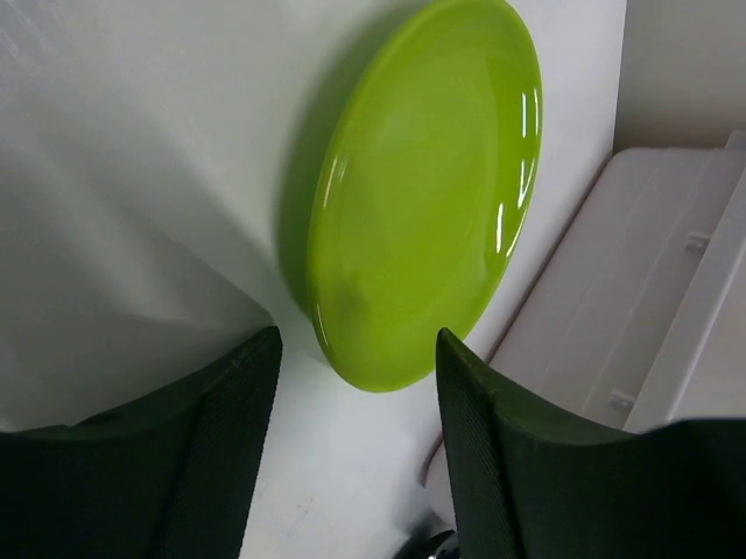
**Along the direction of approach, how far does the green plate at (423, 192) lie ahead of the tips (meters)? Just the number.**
0.060

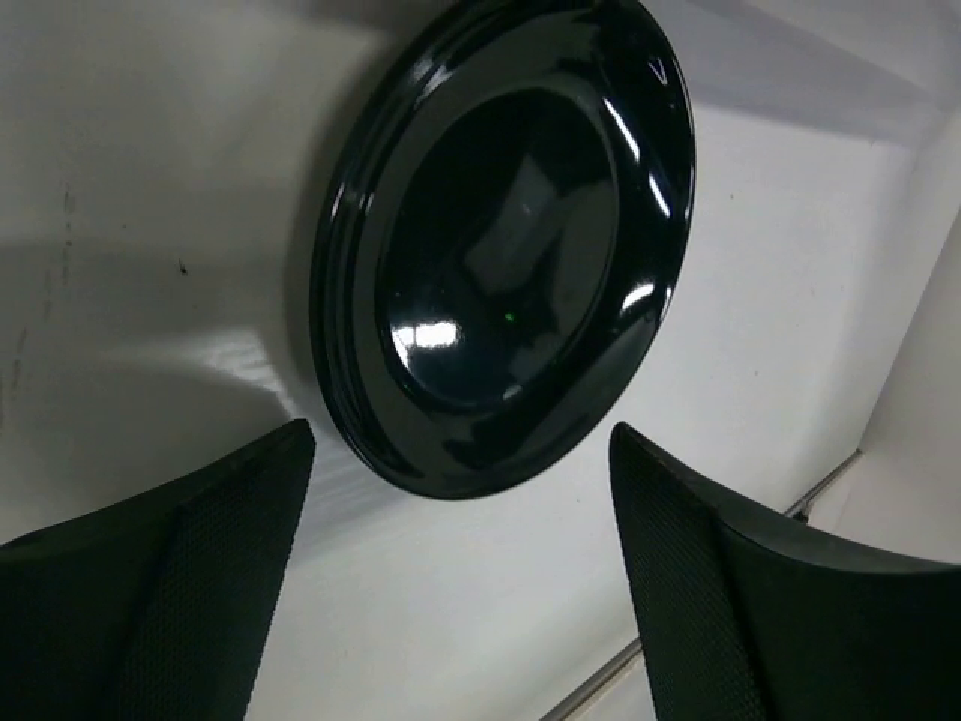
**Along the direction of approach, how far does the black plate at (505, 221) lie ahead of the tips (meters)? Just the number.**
0.054

